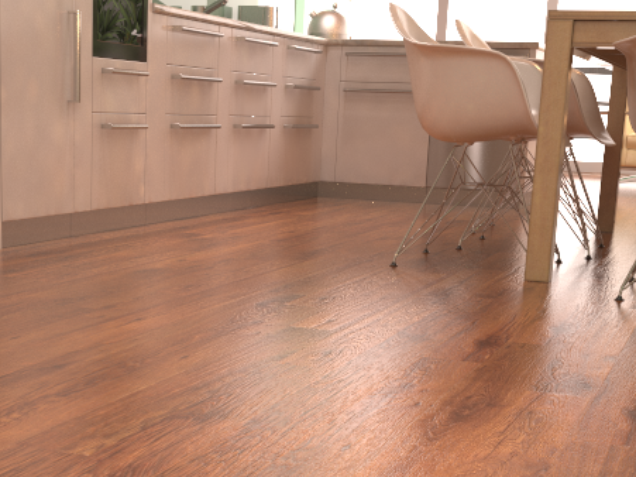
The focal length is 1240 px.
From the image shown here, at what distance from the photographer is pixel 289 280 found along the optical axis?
3.76 meters

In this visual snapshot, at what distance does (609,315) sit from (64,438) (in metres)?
1.89

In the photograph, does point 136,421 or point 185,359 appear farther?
point 185,359

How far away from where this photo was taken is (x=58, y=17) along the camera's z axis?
4514 mm

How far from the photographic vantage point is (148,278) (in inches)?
144

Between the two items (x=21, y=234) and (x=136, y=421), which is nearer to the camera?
(x=136, y=421)

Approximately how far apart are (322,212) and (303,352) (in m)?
3.76

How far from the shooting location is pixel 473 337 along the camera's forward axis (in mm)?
2899

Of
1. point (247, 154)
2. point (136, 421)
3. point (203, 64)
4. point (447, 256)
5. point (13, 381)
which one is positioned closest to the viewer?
point (136, 421)

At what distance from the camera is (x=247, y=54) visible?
6.26 m

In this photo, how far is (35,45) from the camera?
4379 mm

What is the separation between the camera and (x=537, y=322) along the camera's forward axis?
3168mm

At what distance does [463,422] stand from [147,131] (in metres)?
3.40

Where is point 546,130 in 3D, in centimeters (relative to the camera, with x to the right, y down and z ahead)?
(69, -32, 393)

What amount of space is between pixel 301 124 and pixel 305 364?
4549 mm

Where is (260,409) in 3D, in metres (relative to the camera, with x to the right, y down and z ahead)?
(-0.10, 0.29, 2.09)

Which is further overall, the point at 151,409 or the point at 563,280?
the point at 563,280

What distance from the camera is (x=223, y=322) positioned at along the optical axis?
295 cm

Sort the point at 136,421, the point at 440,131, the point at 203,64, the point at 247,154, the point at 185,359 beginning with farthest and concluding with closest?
the point at 247,154, the point at 203,64, the point at 440,131, the point at 185,359, the point at 136,421

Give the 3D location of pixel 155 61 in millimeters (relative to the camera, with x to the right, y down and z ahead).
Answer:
(-677, -727, 5291)

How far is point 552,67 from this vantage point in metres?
3.91

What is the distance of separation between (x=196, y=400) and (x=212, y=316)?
2.92 ft

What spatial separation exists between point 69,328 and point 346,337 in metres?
0.63
